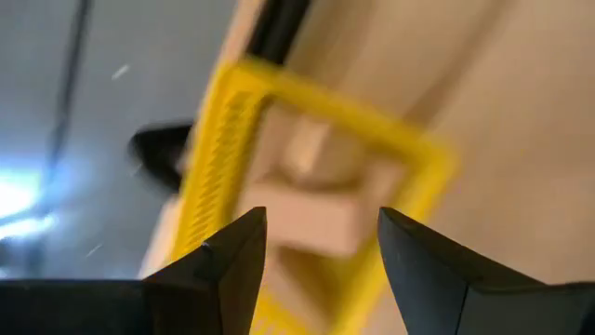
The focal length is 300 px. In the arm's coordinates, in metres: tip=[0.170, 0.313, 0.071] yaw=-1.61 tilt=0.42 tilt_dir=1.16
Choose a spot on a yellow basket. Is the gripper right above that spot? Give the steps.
Yellow basket: at (251, 82)
Spot straight below the gripper: (362, 184)
Error right in the image ≈ -0.055 m
Error up in the image ≈ 0.054 m
Image right, in the arm's axes = (cos(yaw), sin(yaw)) = (cos(-1.61), sin(-1.61)) = (-0.039, -0.999)
Image up, in the arm's axes = (-sin(yaw), cos(yaw)) = (0.999, -0.039)
Move = error right · image right + error up · image up = -0.055 · (-0.039, -0.999) + 0.054 · (0.999, -0.039) = (0.056, 0.053) m
Target = tip + move = (0.170, 0.313) + (0.056, 0.053) = (0.226, 0.366) m
Distance to move = √(0.056² + 0.053²) = 0.077 m
Lined up (within 0.02 m)? 0.077 ≥ 0.02, so no
